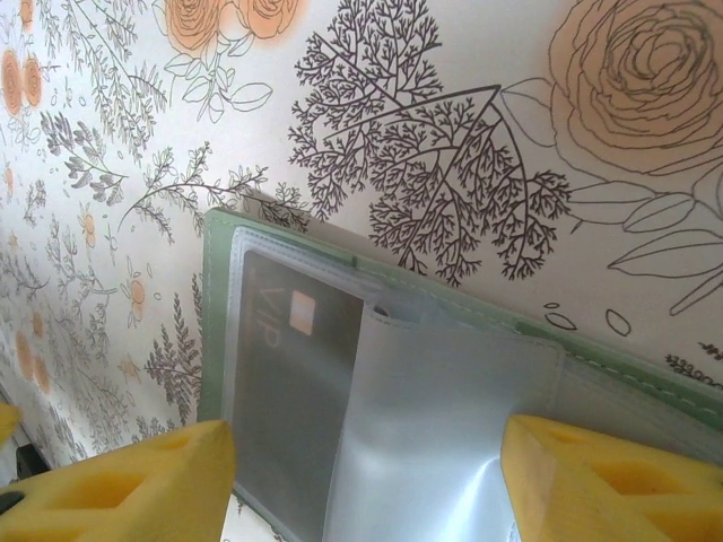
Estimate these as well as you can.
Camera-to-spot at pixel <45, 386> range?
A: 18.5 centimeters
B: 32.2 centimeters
B
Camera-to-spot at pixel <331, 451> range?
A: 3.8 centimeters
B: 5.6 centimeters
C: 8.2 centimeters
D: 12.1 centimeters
D
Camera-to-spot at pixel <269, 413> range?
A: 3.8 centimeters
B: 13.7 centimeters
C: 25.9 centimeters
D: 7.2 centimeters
B
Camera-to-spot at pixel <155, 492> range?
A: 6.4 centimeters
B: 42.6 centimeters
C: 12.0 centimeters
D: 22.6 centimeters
A
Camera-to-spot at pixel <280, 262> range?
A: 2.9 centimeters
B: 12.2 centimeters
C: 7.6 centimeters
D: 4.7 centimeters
B
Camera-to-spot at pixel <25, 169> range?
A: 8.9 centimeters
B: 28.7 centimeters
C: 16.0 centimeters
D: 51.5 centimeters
B
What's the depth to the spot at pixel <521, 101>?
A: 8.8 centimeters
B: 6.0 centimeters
A
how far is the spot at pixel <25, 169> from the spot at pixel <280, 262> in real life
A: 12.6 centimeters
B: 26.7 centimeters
B
